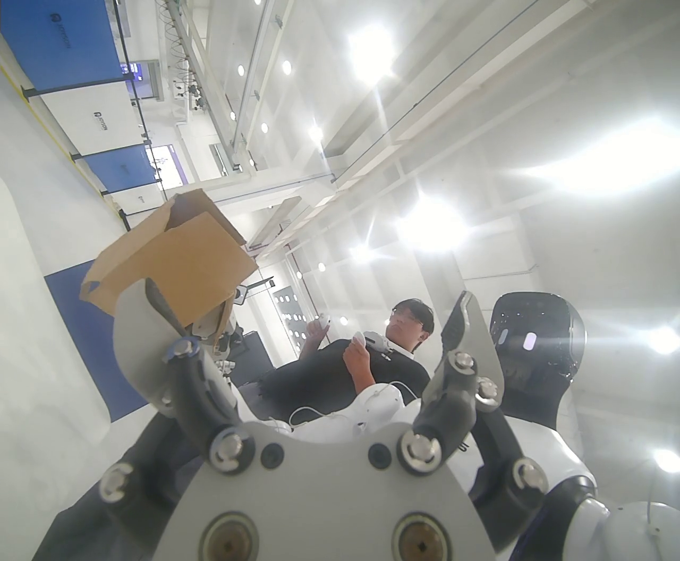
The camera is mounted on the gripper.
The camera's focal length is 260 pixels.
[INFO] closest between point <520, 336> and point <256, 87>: Point <520, 336>
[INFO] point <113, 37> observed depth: 2.25 m
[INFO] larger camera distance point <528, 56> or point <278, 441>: Point <528, 56>
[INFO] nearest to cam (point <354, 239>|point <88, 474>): Point <88, 474>
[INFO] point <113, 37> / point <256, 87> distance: 3.48 m
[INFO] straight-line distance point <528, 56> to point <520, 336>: 5.12 m
